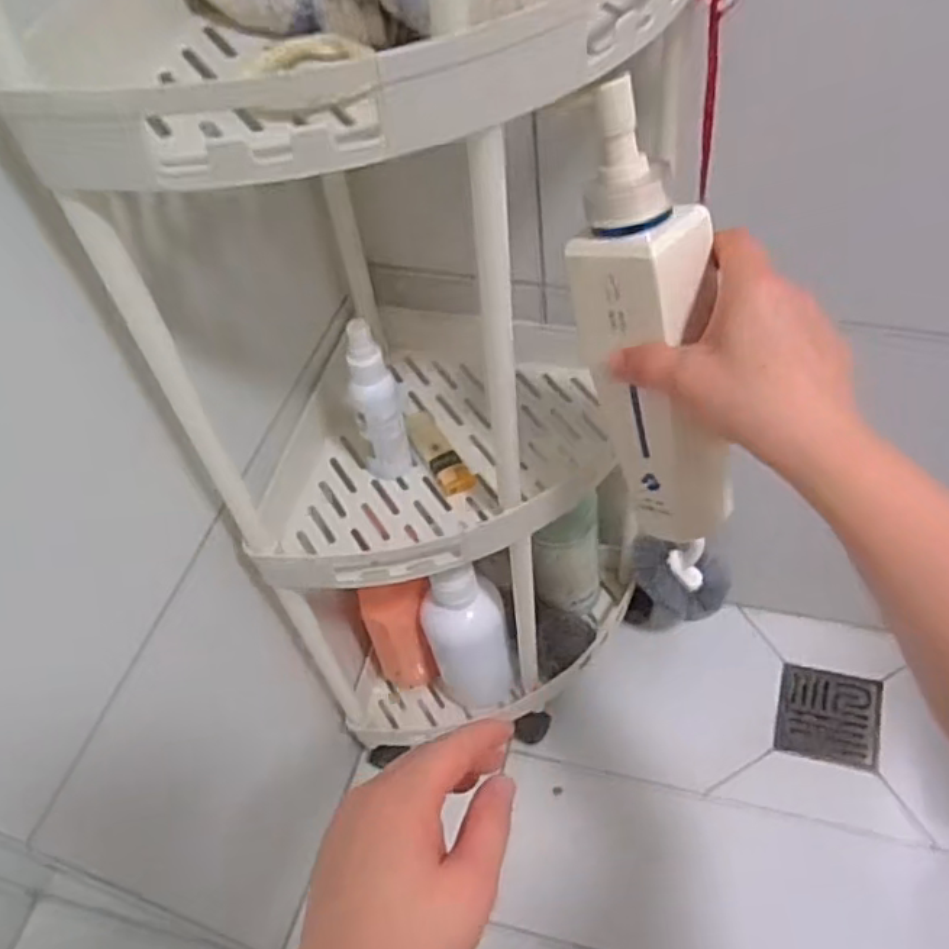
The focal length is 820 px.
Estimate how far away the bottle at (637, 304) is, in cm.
44.3
